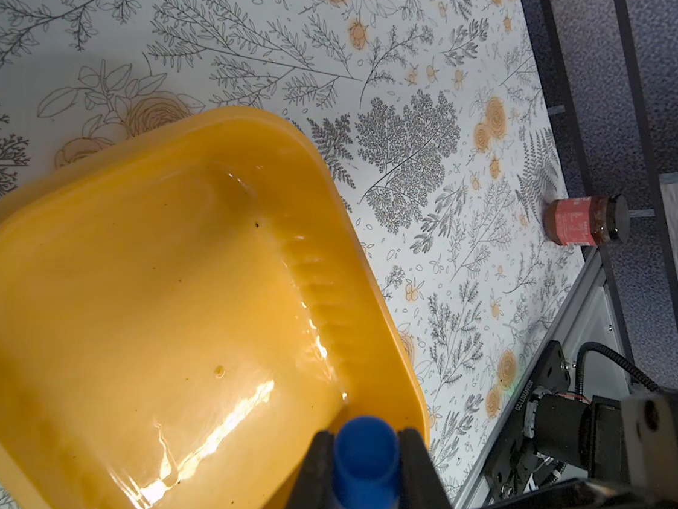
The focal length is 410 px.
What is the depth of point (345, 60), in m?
0.318
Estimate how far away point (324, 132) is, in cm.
30.1
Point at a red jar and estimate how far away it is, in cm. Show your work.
Position in the image: (584, 222)
Opposite edges: (584, 197), (588, 246)
Span in the image = √((588 - 584)² + (246 - 197)²) = 49 px
Actual span ≈ 5.6 cm
Distance from the camera = focal length × actual span / span in the image = 410 × 5.6 / 49 = 46.9 cm
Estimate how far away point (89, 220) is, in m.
0.197
